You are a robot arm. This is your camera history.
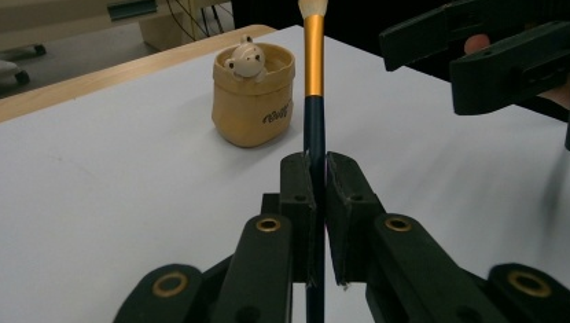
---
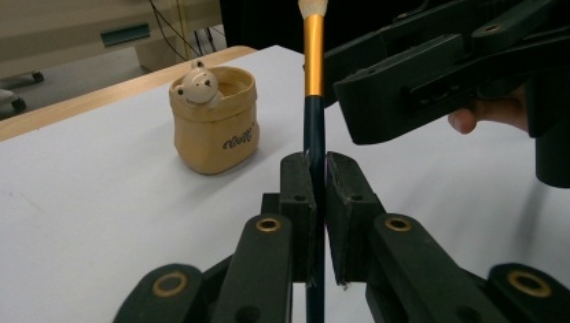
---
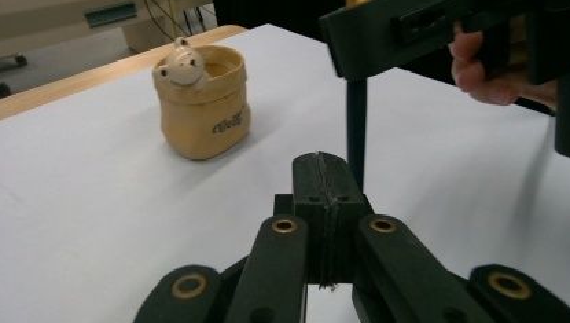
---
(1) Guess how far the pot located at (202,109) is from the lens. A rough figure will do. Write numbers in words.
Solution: twenty-four centimetres
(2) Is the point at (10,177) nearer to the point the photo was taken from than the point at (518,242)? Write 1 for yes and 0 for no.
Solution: 0
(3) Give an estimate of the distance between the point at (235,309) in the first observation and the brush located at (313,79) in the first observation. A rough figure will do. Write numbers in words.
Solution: seven centimetres
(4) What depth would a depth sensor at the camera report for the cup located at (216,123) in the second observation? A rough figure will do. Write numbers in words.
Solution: twenty-five centimetres
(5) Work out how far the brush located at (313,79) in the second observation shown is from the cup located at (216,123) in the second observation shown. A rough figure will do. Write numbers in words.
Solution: seventeen centimetres
